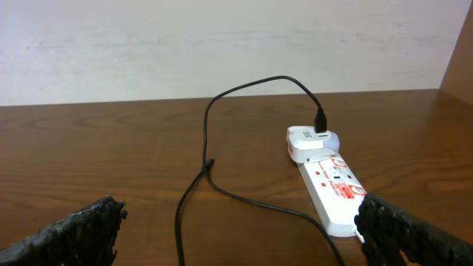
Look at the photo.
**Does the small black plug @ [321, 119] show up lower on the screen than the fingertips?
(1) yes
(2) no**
2

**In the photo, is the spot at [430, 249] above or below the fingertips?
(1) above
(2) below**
2

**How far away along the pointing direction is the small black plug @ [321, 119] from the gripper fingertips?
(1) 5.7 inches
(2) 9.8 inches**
2

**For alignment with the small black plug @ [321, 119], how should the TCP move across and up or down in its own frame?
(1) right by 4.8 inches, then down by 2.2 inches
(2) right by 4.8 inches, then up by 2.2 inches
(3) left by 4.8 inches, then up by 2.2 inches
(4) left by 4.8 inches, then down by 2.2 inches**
1

